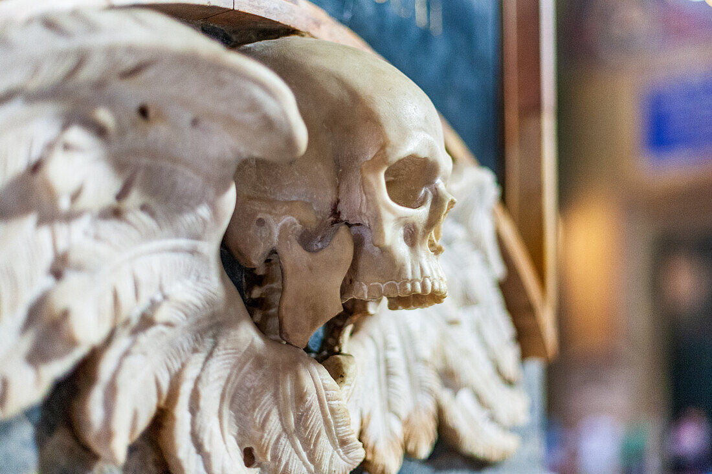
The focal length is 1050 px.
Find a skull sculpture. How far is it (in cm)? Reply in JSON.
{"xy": [347, 189], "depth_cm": 66.9}
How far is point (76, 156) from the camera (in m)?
0.560
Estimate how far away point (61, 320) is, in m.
0.562
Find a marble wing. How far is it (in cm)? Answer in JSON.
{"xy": [439, 352], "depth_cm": 87.8}
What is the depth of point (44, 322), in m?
0.561
